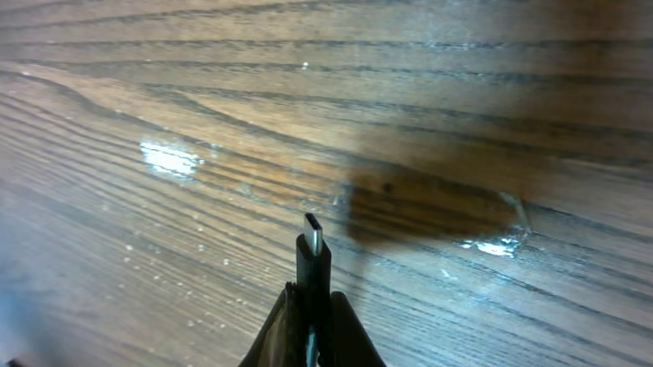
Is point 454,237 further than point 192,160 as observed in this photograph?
No

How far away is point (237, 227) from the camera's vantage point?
13.0cm

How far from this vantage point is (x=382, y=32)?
0.08m

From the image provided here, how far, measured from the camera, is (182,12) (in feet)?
0.33

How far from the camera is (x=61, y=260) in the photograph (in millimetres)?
223

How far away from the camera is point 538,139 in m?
0.07

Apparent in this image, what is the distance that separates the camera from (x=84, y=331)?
0.26 metres

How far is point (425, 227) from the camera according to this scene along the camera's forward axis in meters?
0.10

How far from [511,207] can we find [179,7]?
0.10 meters

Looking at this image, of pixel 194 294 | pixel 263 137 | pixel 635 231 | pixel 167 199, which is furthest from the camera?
pixel 194 294

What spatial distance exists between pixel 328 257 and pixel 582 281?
60 mm

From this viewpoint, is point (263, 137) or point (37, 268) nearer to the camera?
point (263, 137)

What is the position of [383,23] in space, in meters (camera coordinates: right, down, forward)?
(0.012, -0.035, 0.078)

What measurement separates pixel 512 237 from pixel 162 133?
0.376ft

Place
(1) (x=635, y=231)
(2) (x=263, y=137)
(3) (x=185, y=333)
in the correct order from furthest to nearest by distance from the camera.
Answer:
(3) (x=185, y=333) → (2) (x=263, y=137) → (1) (x=635, y=231)

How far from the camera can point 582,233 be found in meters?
0.08

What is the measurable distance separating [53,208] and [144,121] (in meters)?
0.11

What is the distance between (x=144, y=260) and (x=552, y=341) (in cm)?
16.7

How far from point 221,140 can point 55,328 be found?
0.29 metres

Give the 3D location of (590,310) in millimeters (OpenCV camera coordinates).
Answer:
(63, 30, 85)

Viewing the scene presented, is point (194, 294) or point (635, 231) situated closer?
point (635, 231)

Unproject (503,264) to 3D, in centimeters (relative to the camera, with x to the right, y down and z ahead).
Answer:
(4.4, 2.0, 9.0)

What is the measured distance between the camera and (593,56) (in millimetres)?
64
